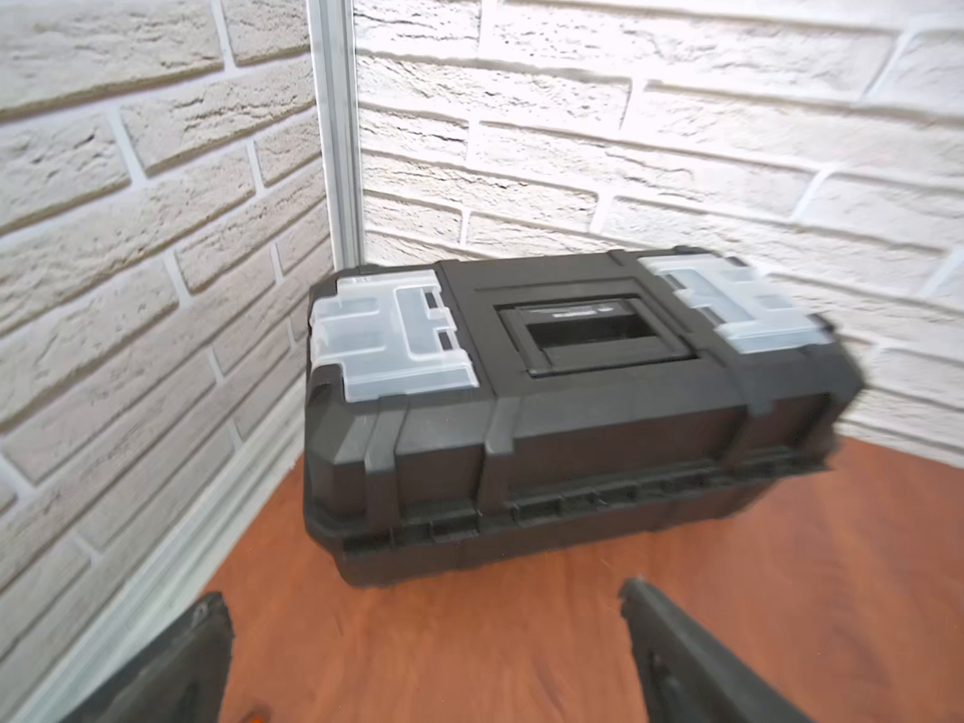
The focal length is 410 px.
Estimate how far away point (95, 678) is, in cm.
31.0
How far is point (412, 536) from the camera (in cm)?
26.6
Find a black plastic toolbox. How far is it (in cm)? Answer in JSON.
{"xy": [552, 435], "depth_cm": 25.0}
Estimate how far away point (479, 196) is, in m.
0.471
